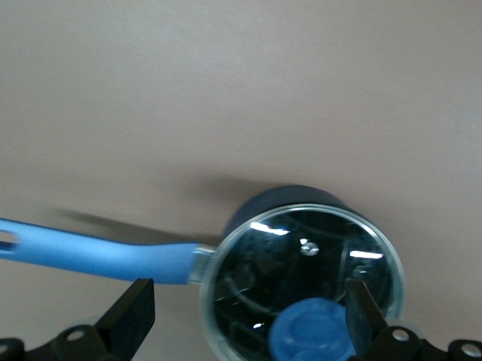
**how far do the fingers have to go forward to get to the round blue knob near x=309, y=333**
50 mm

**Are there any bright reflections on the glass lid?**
Yes, there are bright white reflections of lights on the glass.

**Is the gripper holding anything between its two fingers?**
No, the fingers are apart and nothing is gripped between them.

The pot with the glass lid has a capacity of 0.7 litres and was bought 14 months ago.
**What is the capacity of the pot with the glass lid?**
The pot has a capacity of 0.7 litres.

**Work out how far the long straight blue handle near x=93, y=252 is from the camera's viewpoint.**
254 mm

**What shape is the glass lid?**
Round

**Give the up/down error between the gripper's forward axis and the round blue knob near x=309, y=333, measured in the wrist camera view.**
58 mm down

